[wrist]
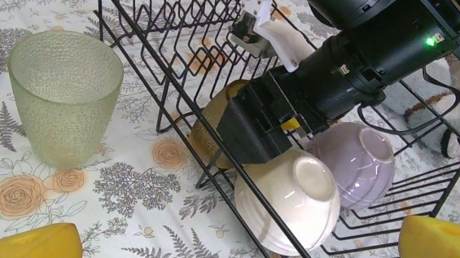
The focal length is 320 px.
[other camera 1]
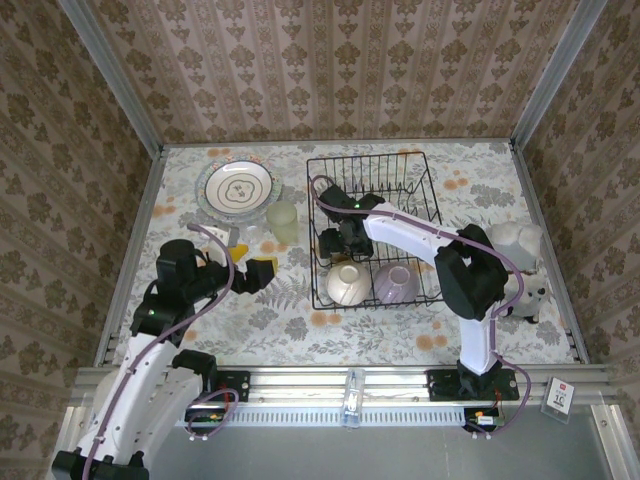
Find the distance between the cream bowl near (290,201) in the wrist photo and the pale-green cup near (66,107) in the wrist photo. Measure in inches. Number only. 8.0
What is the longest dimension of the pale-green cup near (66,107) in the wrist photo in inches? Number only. 4.5
